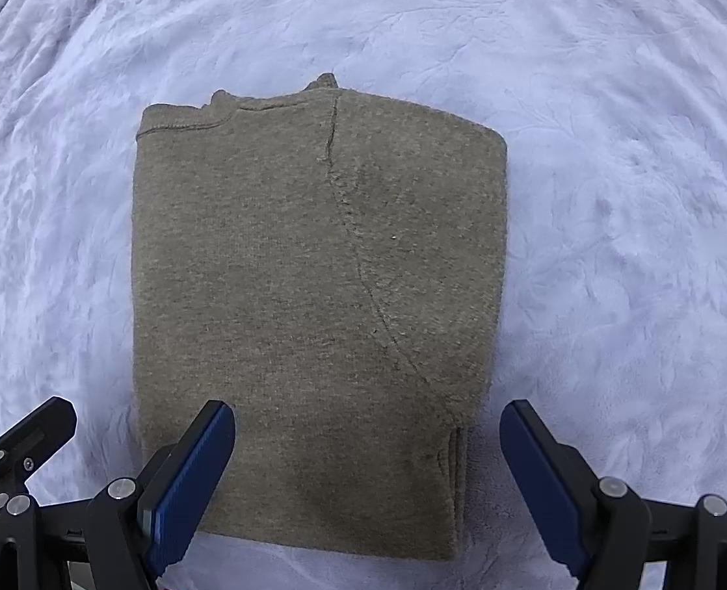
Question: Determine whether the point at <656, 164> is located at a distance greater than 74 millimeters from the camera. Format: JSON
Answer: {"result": true}

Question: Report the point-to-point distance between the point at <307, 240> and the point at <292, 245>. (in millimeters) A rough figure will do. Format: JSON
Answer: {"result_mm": 8}

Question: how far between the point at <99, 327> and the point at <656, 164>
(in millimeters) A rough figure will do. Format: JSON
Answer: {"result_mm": 381}

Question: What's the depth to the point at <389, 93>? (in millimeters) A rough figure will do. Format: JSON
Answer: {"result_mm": 219}

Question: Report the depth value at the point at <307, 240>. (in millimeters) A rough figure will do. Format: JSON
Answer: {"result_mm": 197}

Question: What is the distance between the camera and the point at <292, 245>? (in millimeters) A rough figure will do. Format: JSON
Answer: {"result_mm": 198}

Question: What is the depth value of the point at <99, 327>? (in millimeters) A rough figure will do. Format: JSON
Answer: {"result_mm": 240}

